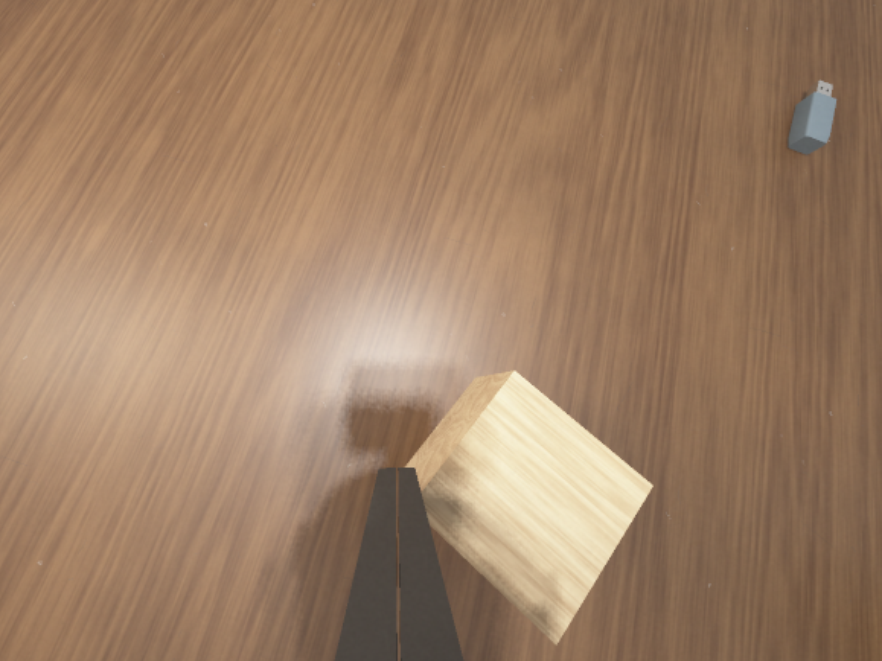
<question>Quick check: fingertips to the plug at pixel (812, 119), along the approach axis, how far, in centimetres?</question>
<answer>Still 13.3 cm.</answer>
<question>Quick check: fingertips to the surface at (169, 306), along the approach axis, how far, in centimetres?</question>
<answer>Still 8.2 cm.</answer>
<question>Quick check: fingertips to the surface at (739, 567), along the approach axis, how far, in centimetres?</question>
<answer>Still 3.1 cm.</answer>
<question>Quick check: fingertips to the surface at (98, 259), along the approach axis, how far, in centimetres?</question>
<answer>Still 9.4 cm.</answer>
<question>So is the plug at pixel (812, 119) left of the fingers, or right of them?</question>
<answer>Hmm, right.</answer>
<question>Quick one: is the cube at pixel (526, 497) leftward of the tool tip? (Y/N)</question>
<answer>N</answer>
